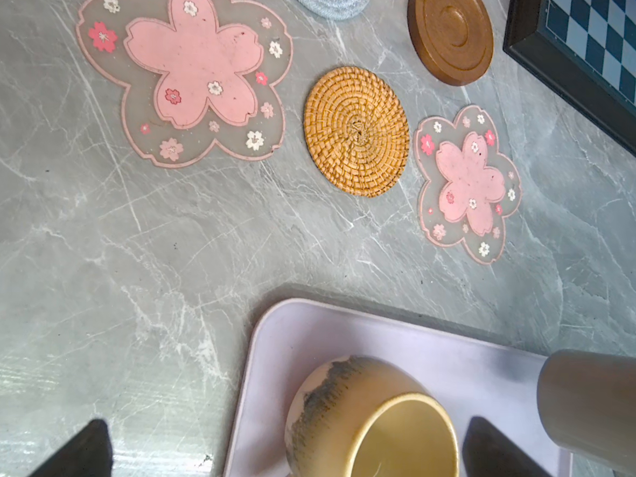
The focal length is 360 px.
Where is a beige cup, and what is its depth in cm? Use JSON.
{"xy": [371, 451], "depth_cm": 25.4}
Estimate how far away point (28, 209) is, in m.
0.218
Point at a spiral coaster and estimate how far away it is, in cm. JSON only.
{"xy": [357, 128], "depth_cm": 31.5}
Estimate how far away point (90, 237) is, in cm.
23.0
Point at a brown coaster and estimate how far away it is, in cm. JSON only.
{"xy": [450, 27], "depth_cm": 37.1}
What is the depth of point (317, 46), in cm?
31.1
